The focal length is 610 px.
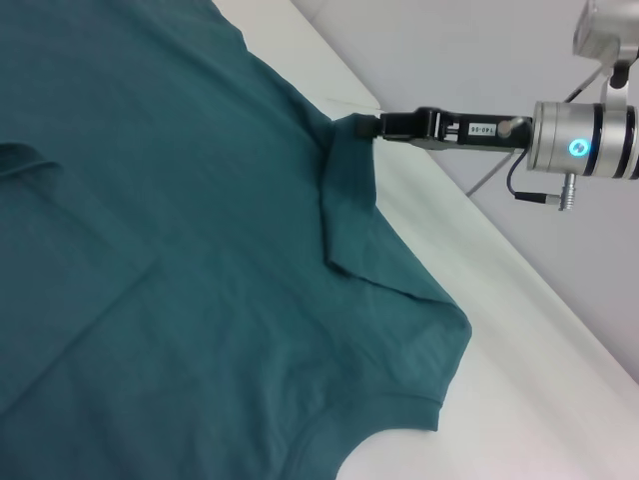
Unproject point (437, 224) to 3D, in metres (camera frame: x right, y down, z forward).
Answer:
(0.142, -0.021, 0.690)

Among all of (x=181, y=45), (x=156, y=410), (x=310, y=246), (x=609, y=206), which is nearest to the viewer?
(x=156, y=410)

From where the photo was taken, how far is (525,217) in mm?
813

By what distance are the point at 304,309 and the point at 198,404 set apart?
4.88 inches

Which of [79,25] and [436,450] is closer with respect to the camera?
[436,450]

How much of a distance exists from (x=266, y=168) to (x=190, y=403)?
0.259 m

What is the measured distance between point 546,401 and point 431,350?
156 millimetres

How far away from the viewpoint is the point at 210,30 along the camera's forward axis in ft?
2.090

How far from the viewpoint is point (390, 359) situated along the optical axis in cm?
42.2

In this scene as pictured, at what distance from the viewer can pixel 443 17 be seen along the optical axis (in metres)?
0.837

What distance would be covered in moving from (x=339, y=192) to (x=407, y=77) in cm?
39.6

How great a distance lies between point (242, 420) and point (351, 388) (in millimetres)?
92

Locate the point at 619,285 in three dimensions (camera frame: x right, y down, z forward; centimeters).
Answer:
(38.1, 5.3, 76.3)

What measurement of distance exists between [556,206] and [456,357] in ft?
1.290

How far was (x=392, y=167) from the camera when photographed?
73.0cm

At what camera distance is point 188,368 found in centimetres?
30.4

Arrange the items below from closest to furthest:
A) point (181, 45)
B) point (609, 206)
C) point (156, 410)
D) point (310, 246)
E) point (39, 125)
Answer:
point (156, 410), point (39, 125), point (310, 246), point (181, 45), point (609, 206)

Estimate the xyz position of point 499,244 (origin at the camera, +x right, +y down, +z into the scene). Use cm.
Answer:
(24.3, 0.2, 79.2)

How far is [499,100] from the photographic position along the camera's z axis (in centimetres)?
81.1

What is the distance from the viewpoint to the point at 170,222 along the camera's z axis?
376 millimetres

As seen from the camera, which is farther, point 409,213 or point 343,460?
point 409,213

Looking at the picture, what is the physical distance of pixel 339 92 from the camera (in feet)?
2.639

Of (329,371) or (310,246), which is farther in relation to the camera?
(310,246)
